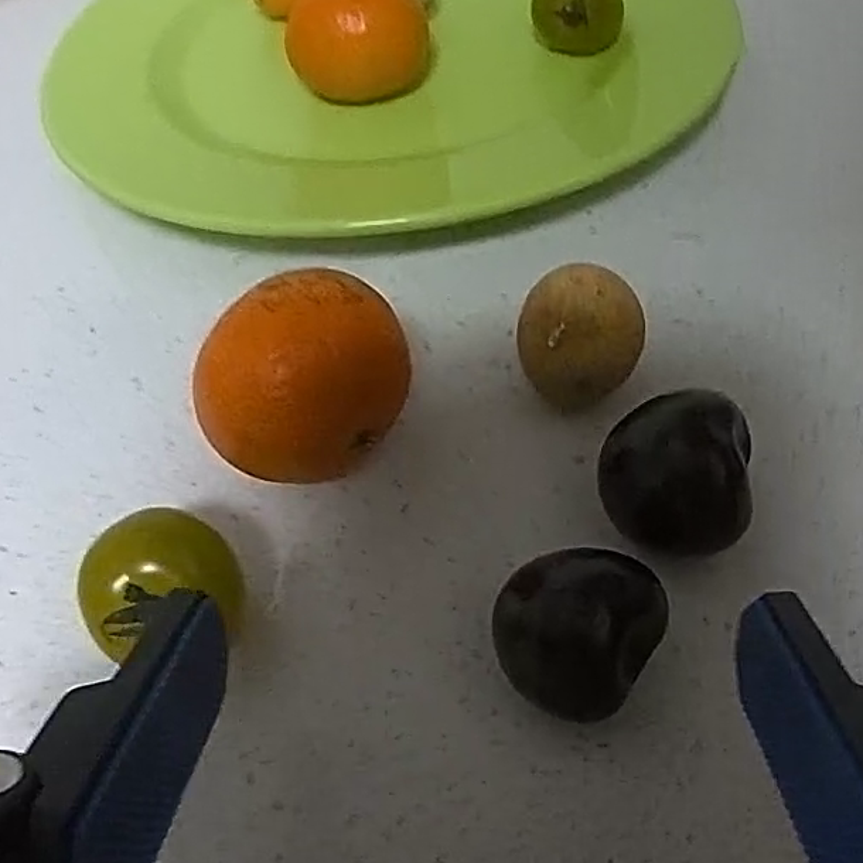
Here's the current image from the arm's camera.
To touch the green tomato at pixel (149, 556) and then the tan round fruit at pixel (580, 333), should the gripper travel to the left or right? right
For a grab at the centre of this view, which way should the robot correct to get the green tomato at pixel (149, 556), left or right? left
With y growing downward, would a filter keeping objects whose y is greater than the y of the tan round fruit at pixel (580, 333) keep the green tomato at pixel (149, 556)? yes
If the green plate at pixel (180, 109) were pushed sideways toward the image's middle, would it go left or right? right
If this photo were rotated 90 degrees clockwise, would the tan round fruit at pixel (580, 333) end up nearer the top or bottom? bottom
